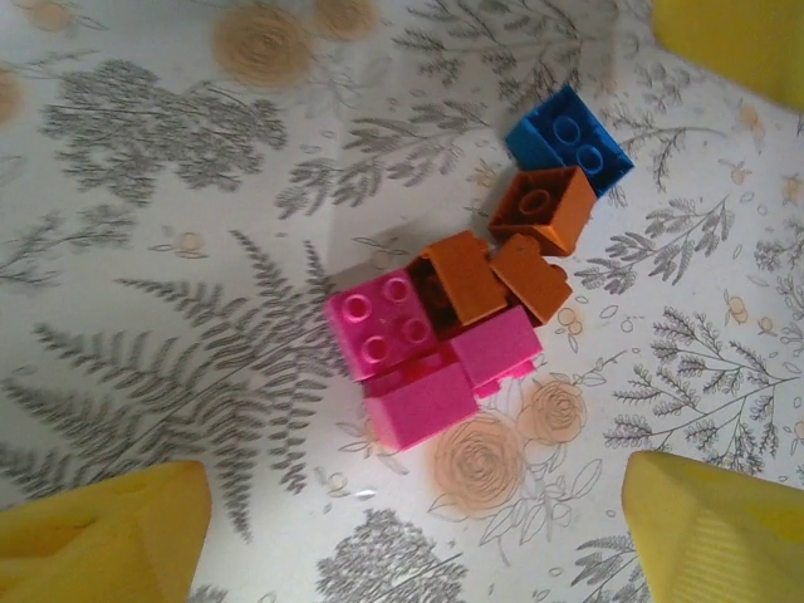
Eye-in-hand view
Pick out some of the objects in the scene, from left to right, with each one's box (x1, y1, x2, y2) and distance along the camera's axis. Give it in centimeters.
pink toy brick: [325, 269, 437, 381]; 17.5 cm
pink toy brick: [363, 345, 479, 450]; 16.1 cm
orange toy brick: [408, 231, 508, 333]; 17.5 cm
pink toy brick: [448, 307, 543, 398]; 17.5 cm
orange toy brick: [489, 167, 597, 256]; 19.7 cm
orange toy brick: [491, 234, 572, 327]; 18.3 cm
blue toy brick: [505, 85, 633, 198]; 21.9 cm

